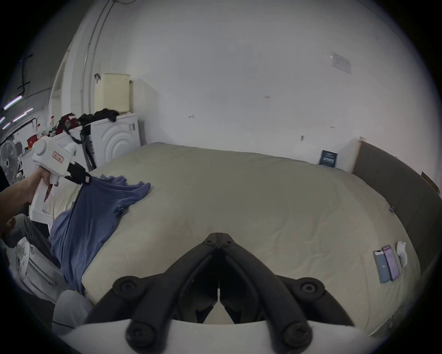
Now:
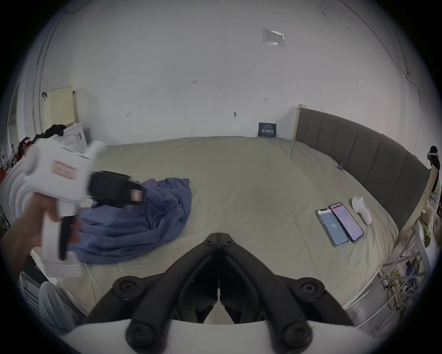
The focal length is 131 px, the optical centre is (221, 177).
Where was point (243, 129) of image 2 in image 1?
[306, 154]
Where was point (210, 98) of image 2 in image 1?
[280, 117]
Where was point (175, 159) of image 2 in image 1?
[250, 178]
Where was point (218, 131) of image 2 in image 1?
[283, 152]
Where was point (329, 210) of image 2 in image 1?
[382, 252]
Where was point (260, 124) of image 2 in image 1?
[323, 151]
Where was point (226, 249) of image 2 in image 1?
on the gripper
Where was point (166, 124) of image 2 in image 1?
[231, 135]
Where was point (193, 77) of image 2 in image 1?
[265, 91]
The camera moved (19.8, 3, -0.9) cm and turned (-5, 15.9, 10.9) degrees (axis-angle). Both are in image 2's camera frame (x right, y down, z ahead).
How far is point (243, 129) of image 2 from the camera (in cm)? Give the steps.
Same point in image 1: (306, 154)
Lens distortion: too large to triangulate
Depth ≈ 110.1 cm
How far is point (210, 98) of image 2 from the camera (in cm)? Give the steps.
Same point in image 1: (280, 117)
Lens distortion: too large to triangulate
Depth ≈ 94.5 cm
